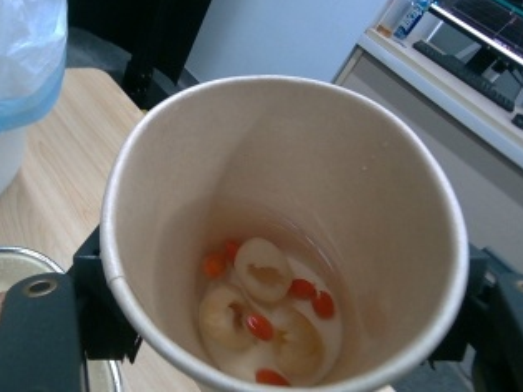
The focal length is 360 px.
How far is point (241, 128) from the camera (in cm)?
11.2
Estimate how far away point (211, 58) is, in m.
1.782
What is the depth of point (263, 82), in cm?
9.8
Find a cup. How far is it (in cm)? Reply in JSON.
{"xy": [279, 235], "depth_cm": 14.5}
